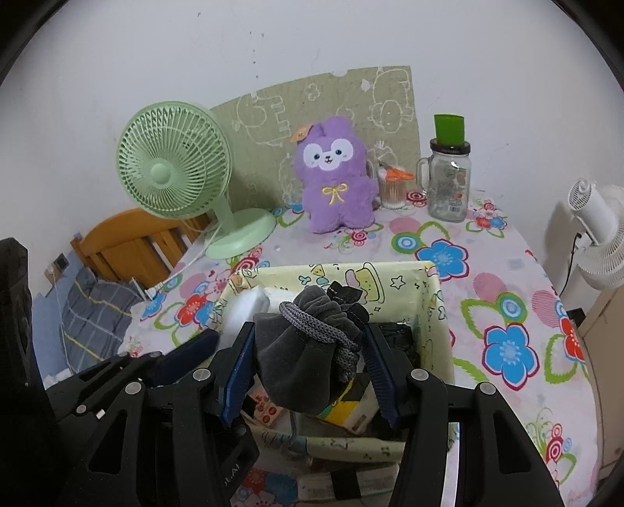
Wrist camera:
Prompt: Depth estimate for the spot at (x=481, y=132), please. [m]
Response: 0.361

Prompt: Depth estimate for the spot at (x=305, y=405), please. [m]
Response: 0.095

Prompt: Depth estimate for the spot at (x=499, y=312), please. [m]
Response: 0.227

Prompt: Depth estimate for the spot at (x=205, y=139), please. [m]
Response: 0.296

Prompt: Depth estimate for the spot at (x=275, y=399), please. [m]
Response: 0.095

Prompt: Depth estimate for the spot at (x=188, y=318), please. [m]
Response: 0.357

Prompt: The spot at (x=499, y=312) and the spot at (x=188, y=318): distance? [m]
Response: 0.456

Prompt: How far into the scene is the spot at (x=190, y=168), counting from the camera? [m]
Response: 0.310

